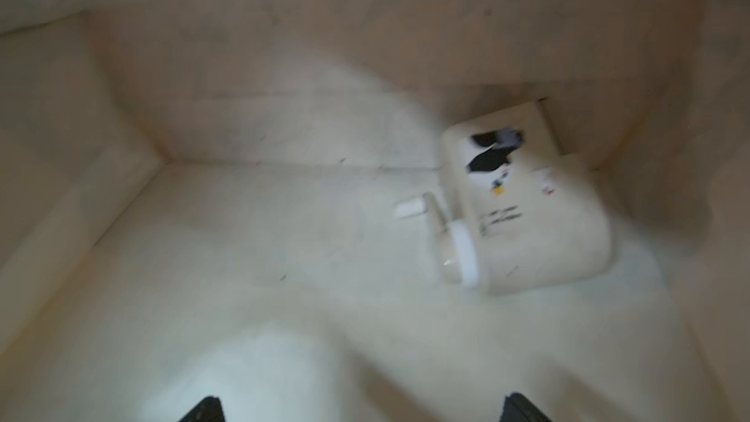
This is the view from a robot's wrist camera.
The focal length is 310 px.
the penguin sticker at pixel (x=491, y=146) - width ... 2.5 centimeters
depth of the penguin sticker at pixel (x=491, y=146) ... 16.8 centimeters
